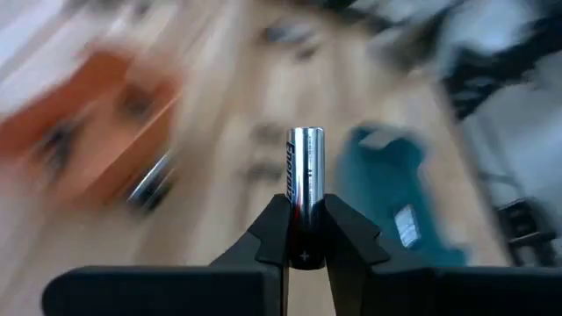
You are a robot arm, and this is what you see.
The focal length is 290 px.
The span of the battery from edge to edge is 1.1 cm.
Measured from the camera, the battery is 9.3 cm away.
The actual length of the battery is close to 4.5 cm.
